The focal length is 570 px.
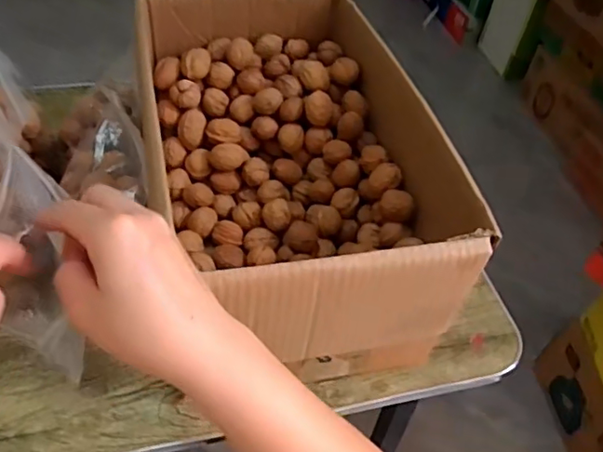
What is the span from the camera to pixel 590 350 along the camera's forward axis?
1.193 meters

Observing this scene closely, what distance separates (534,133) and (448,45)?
741mm

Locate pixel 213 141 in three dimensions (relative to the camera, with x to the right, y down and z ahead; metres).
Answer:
(-0.098, -0.094, 0.630)

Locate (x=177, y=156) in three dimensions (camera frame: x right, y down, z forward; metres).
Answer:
(-0.140, -0.078, 0.636)

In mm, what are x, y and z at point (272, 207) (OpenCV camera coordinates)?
(-31, -19, 605)

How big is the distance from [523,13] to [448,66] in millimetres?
383

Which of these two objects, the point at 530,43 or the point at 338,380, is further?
the point at 530,43

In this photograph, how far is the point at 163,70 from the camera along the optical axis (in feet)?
2.123

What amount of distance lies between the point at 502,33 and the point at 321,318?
7.122 feet

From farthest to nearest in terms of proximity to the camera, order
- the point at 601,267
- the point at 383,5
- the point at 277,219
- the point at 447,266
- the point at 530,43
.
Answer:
the point at 383,5, the point at 530,43, the point at 601,267, the point at 277,219, the point at 447,266

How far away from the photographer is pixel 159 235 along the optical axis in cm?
31.1

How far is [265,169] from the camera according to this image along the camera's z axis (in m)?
0.633

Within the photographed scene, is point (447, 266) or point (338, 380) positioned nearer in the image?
point (447, 266)

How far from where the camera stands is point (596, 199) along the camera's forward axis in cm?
180.8

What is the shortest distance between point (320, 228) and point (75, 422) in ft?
0.965

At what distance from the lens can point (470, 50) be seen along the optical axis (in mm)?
2404

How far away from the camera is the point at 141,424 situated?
49.5 centimetres

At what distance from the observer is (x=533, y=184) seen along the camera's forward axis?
1746 millimetres

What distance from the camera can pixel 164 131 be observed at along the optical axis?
0.644 m

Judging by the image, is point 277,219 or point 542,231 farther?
point 542,231

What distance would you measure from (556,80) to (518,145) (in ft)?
1.379

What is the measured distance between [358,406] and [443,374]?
0.307ft

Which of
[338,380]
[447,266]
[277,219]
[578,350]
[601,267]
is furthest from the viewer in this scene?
[578,350]
